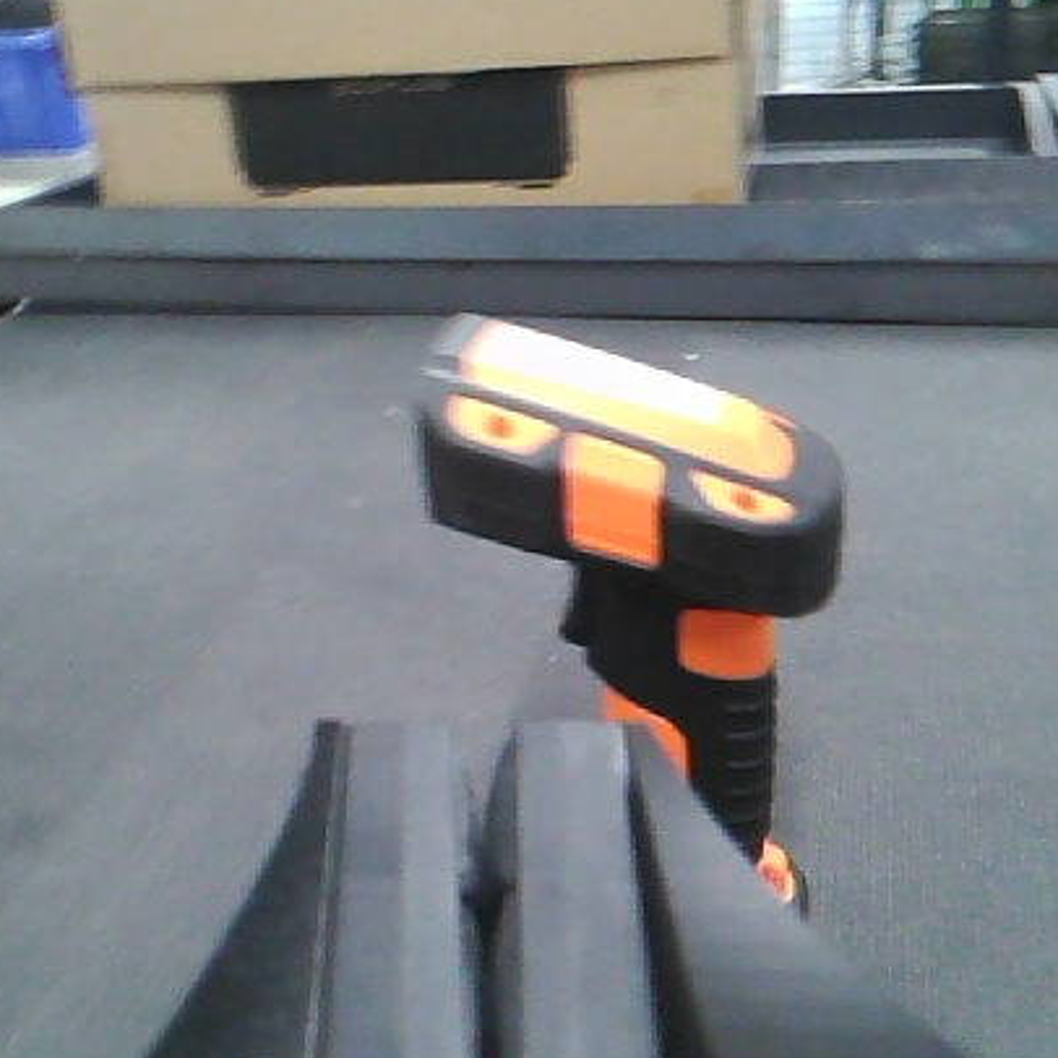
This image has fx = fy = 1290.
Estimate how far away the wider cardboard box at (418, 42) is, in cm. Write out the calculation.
True span ≈ 47.2 cm
Opposite edges: (66, 44), (744, 41)
Apparent span = √((744 − 66)² + (44 − 41)²) = 678 px
Distance = focal length × true span / apparent span = 1290 × 47.2 / 678 = 89.8 cm
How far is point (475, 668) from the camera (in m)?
0.519
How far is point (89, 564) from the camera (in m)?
0.624
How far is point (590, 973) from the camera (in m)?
0.085
